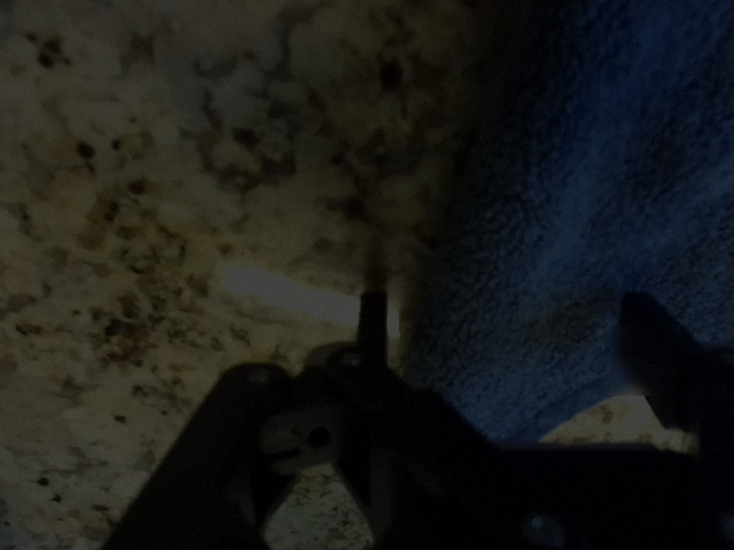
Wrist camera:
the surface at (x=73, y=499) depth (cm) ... 23
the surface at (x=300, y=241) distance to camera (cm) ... 16
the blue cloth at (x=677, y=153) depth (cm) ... 13
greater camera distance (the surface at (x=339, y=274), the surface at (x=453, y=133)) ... surface at (x=339, y=274)
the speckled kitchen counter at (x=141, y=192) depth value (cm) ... 15
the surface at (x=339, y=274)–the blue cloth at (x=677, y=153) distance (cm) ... 10
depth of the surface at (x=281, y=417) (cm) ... 11
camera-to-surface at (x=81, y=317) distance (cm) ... 18
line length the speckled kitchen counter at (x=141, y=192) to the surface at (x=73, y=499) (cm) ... 14
